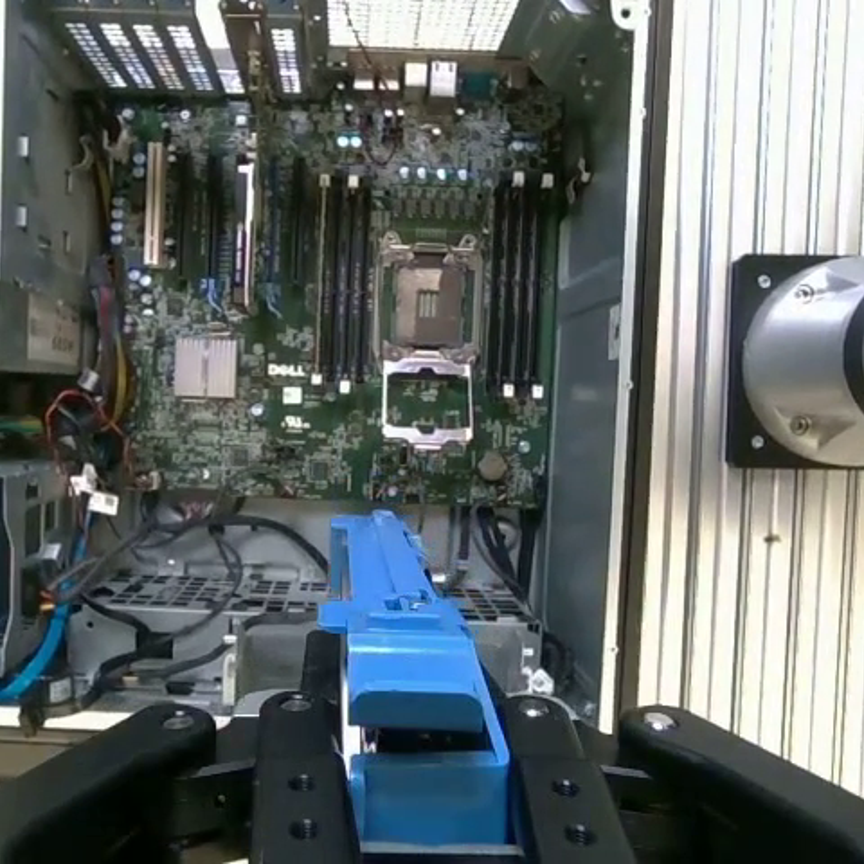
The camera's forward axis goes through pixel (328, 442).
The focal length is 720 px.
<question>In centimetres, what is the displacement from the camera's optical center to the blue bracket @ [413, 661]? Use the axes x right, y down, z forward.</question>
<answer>(1.3, 3.4, 11.0)</answer>
